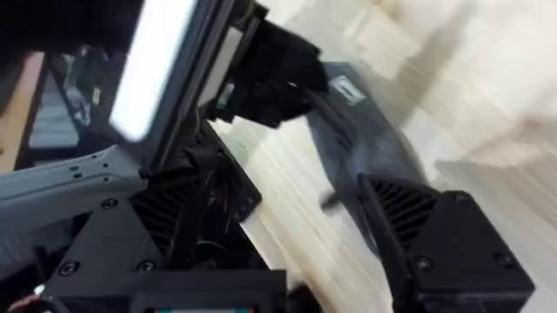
The camera depth at the point at (363, 81) is 37.4cm.
Measured point to point, the point at (363, 81) and the point at (267, 191) are 21.1cm apart.
In camera coordinates, the point at (350, 160) has a depth of 31.0cm.
The point at (350, 160) and the point at (315, 94) are 7.4cm apart.
Relative to the camera, the point at (439, 186) sits at a depth of 33.6cm.
The distance from the camera to the point at (272, 157) is 46.5cm.
For the point at (315, 94) versus the point at (267, 191), closer to the camera is the point at (315, 94).
